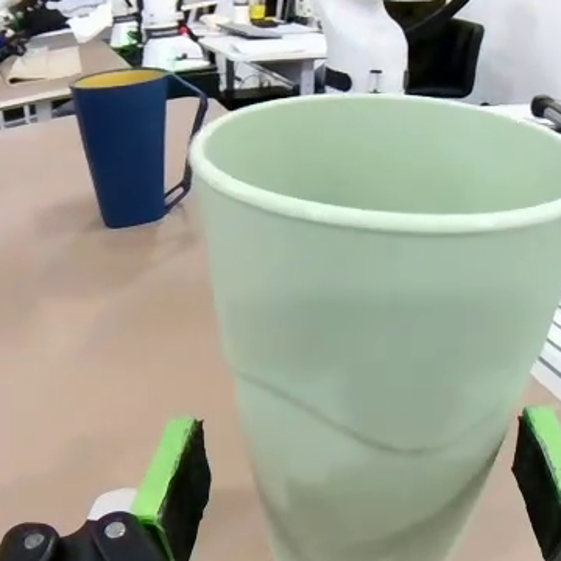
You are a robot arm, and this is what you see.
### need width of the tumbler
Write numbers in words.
seven centimetres

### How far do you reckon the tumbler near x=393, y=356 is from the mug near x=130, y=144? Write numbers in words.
thirty-six centimetres

